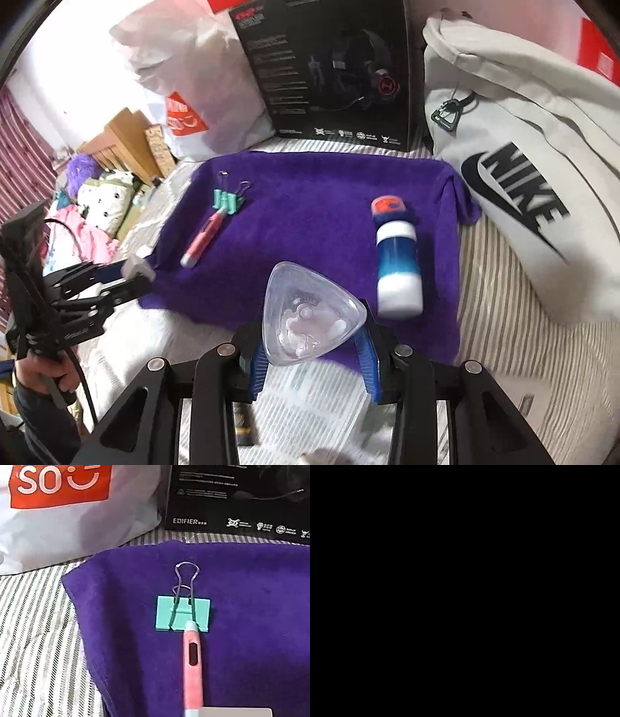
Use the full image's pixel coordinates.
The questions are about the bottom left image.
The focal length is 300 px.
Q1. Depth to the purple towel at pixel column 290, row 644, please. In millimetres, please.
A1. That's 220 millimetres.

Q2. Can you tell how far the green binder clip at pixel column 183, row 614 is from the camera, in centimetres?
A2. Around 22.7 centimetres.

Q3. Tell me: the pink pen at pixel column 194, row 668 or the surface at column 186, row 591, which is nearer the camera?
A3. I'd say the pink pen at pixel column 194, row 668.

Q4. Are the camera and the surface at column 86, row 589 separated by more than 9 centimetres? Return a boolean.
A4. true

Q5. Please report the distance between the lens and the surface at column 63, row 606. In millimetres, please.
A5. The depth is 258 millimetres.

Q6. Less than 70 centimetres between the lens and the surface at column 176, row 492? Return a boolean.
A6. true

